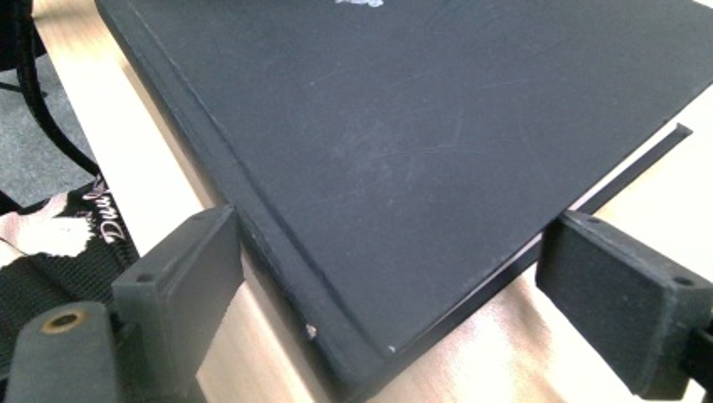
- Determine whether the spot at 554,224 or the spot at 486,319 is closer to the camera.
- Pretty sure it's the spot at 554,224.
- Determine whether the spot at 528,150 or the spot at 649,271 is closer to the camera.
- Pretty sure it's the spot at 649,271.
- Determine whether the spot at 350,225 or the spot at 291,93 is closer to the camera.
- Pretty sure it's the spot at 350,225.
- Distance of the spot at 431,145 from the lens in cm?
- The camera is 10.2cm from the spot at 431,145.
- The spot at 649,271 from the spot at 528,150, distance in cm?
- That's roughly 4.3cm.
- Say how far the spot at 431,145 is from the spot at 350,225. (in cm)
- About 3.2cm apart.
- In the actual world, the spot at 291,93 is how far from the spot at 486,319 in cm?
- The distance is about 9.8cm.
